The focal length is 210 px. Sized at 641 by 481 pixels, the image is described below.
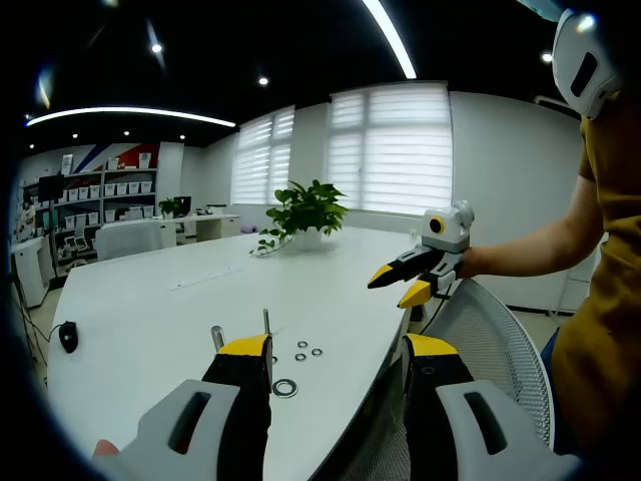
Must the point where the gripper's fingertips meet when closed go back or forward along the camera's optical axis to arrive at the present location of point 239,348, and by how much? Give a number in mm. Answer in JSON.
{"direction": "back", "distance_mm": 29}

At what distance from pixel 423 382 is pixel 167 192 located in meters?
5.538

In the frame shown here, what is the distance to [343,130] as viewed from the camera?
2.656m

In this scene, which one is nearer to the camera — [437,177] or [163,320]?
[163,320]

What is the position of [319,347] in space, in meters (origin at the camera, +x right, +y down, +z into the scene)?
(-0.016, 0.164, 0.313)

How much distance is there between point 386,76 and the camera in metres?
2.131

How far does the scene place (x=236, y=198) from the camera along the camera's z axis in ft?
13.071

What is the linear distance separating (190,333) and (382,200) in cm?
252.3

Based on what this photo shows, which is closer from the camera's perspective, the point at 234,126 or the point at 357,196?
the point at 357,196

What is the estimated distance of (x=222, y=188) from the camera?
13.312ft

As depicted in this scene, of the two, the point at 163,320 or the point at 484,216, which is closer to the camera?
the point at 163,320

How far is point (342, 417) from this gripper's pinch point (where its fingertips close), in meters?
0.164

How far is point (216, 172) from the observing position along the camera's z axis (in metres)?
4.190

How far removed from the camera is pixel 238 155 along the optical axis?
3.848 m

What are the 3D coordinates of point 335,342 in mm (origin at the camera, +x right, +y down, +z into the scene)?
(9, 161, 327)

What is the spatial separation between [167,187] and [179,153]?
0.884 metres

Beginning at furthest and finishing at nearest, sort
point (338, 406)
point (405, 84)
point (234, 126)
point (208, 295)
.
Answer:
1. point (234, 126)
2. point (405, 84)
3. point (208, 295)
4. point (338, 406)

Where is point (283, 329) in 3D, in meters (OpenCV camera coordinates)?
(-0.081, 0.148, 0.349)

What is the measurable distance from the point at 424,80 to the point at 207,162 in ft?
16.132

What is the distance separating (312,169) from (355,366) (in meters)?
2.927

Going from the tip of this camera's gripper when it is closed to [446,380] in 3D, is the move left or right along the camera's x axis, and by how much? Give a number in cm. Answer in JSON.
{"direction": "right", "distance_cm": 4.1}

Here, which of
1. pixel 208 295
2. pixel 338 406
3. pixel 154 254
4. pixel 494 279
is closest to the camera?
pixel 338 406

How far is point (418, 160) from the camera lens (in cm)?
218.5

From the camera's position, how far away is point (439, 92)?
70.37 inches

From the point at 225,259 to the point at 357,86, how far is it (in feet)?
9.855

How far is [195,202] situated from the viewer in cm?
432.7

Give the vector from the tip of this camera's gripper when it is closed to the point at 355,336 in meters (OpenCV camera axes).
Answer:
(0.041, 0.100, 0.230)
